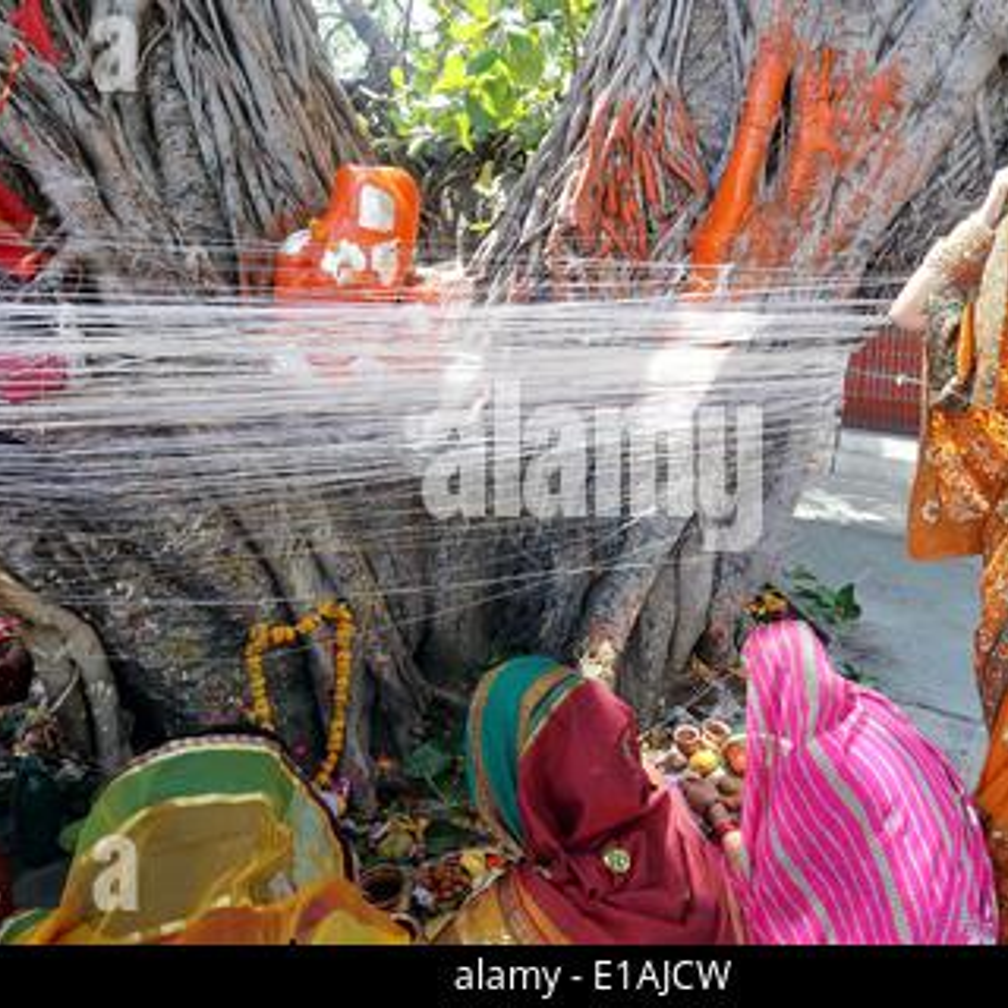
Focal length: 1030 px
the seated woman at (209, 858) depth from viewpoint: 1.4 m
distance from camera to the woman in red saree at (581, 823): 1.6 m
distance from the seated woman at (209, 858) to the woman in red saree at (581, 823): 0.5 m
point (55, 344) observed depth: 1.8 m
point (247, 578) vs point (357, 335) nearer: Point (357, 335)
point (357, 335) / point (247, 578) distance: 0.7 m
estimated depth of point (55, 615): 2.2 m
